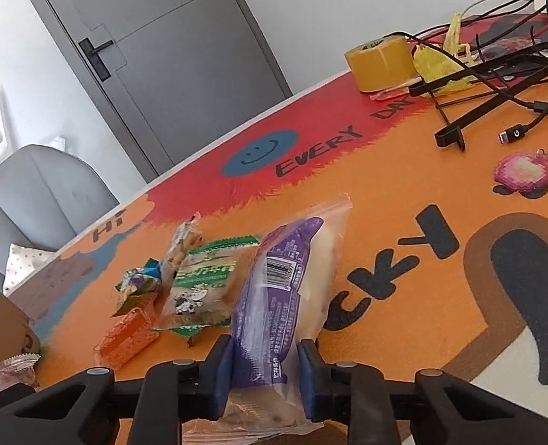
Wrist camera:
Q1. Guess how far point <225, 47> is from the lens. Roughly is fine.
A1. 178 centimetres

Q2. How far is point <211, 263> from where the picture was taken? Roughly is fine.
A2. 26 centimetres

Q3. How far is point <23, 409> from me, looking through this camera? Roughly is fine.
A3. 7 centimetres

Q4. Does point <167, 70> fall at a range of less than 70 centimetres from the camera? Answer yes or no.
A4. no

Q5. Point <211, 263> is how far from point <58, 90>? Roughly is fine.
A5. 175 centimetres

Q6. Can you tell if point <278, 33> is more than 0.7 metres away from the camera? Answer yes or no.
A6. yes

